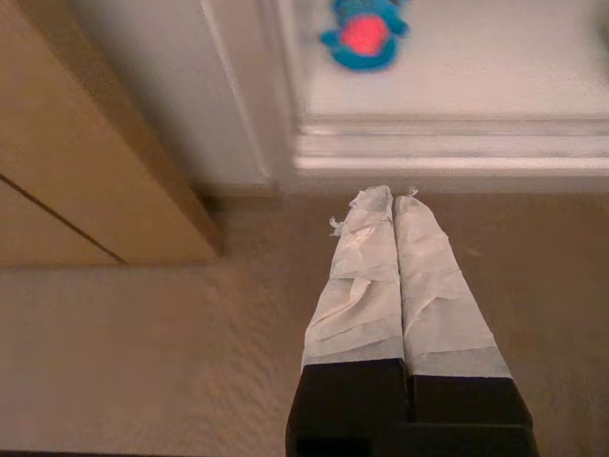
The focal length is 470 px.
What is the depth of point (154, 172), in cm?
48.6
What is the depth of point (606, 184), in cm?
77.0
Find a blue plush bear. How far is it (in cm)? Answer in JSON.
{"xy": [360, 43], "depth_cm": 74.3}
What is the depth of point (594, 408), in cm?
65.6
